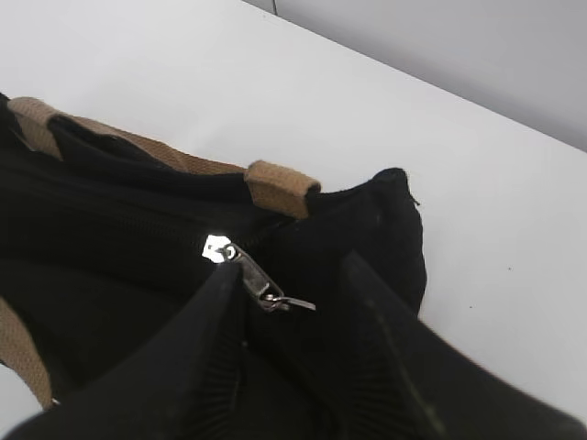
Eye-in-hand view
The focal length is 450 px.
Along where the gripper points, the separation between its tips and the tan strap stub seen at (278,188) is 34 mm.
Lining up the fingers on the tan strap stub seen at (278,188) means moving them 3 mm left and 18 mm up.
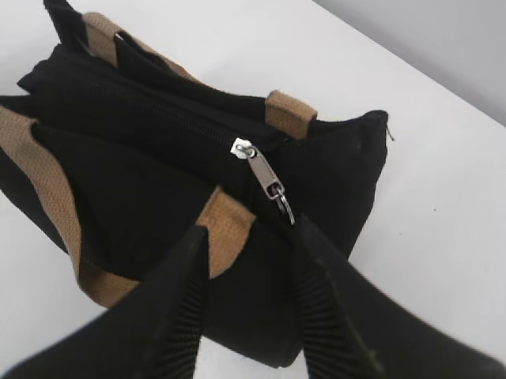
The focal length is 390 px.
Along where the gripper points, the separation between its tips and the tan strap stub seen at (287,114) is 69 mm.
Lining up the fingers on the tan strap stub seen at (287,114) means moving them 18 mm right and 26 mm up.
